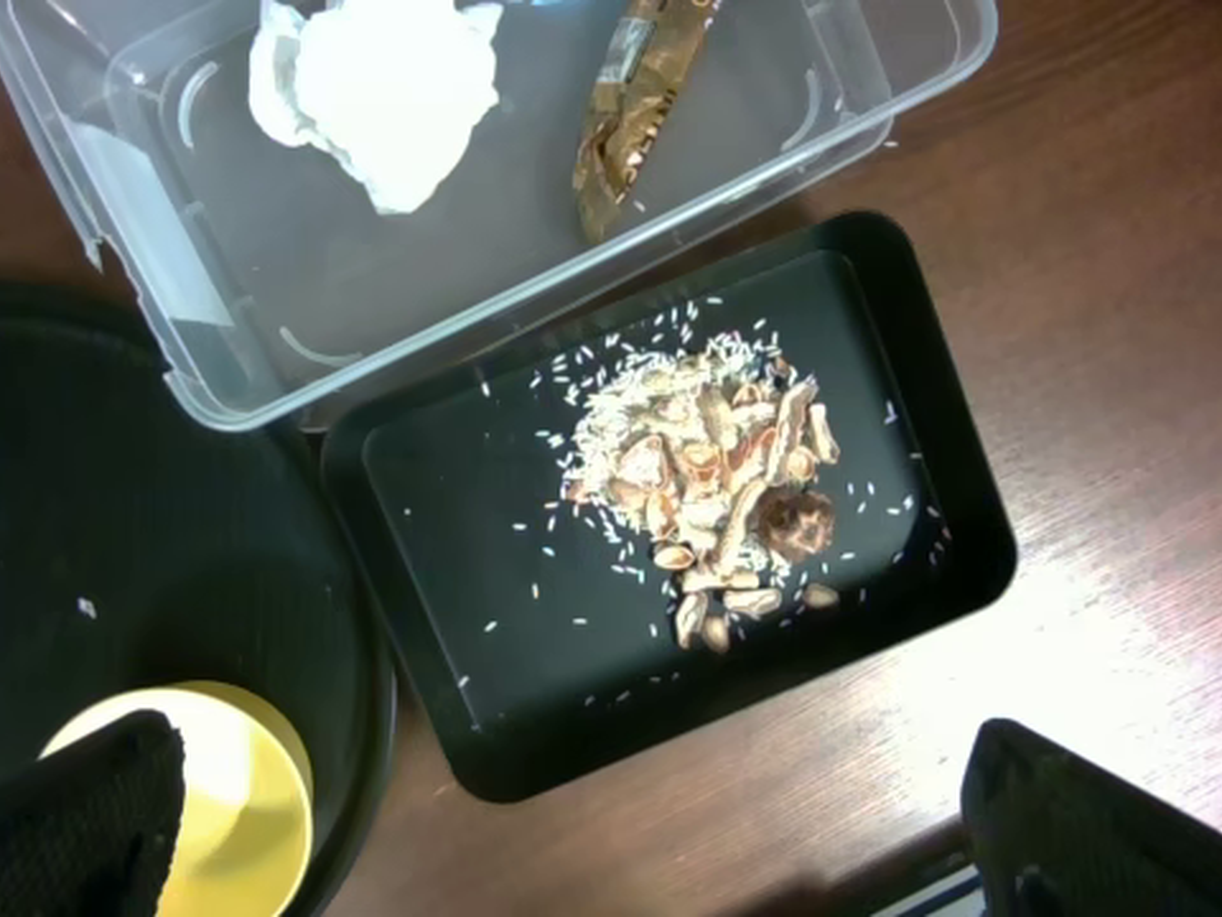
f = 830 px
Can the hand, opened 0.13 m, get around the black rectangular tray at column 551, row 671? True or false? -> false
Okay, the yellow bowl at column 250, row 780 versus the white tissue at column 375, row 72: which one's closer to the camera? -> the white tissue
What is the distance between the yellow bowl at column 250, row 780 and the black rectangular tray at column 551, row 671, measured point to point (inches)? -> 5.9 in
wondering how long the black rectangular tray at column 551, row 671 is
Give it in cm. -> 27.5 cm
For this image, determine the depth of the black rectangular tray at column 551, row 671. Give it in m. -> 0.398 m
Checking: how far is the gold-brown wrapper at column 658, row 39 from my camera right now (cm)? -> 35.3 cm
